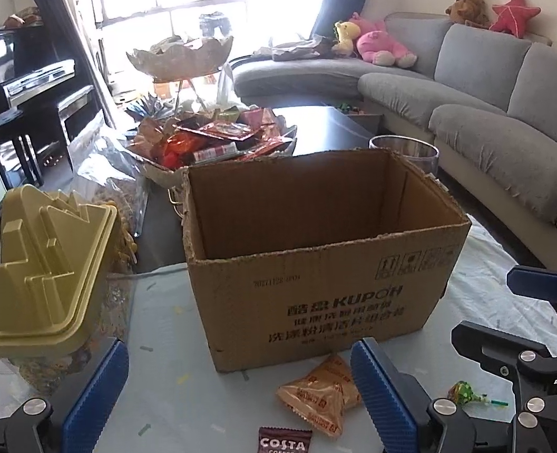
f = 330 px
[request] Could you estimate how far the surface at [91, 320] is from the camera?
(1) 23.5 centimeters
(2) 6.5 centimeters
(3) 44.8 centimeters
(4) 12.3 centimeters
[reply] (1) 23.5 centimeters
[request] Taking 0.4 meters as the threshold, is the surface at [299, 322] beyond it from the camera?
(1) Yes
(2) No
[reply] (2) No
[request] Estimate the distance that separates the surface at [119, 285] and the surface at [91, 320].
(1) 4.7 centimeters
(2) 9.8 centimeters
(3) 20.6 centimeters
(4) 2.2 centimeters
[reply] (2) 9.8 centimeters
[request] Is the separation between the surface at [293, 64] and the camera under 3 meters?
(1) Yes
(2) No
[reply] (1) Yes
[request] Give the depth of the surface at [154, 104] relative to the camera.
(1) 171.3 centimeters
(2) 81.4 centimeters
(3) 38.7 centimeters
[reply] (2) 81.4 centimeters
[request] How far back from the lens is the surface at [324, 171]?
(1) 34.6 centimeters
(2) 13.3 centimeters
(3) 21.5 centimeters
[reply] (1) 34.6 centimeters
